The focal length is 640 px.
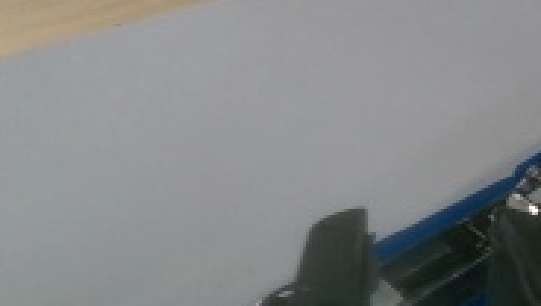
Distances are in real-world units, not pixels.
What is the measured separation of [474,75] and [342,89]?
6.7 centimetres

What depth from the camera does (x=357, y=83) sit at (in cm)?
28.6

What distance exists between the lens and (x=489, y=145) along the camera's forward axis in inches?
10.10

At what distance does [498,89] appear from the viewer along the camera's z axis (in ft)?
0.94

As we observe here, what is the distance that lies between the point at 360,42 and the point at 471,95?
0.203ft

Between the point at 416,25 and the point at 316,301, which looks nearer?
the point at 316,301

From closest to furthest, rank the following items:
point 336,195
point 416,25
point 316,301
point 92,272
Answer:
point 316,301 < point 92,272 < point 336,195 < point 416,25

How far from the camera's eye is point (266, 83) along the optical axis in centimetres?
28.2

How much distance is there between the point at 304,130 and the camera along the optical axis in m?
0.26

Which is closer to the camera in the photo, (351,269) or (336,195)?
(351,269)

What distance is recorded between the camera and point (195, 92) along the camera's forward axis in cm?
27.5

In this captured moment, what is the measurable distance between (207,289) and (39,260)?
2.05 inches

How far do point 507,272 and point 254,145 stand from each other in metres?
0.17

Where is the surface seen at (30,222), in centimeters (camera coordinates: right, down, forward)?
(-7.6, 2.3, 21.7)

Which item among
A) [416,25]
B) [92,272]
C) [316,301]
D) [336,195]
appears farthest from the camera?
[416,25]

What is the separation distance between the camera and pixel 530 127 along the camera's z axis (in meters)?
0.27

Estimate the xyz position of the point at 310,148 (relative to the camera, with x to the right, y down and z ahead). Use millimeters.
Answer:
(16, -1, 250)

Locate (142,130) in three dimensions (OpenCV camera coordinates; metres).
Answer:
(-0.047, -0.008, 0.255)

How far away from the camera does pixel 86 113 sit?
26.2cm

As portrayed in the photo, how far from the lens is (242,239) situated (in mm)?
214

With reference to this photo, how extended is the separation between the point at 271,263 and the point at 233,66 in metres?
0.11

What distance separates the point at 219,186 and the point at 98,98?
7.0 cm
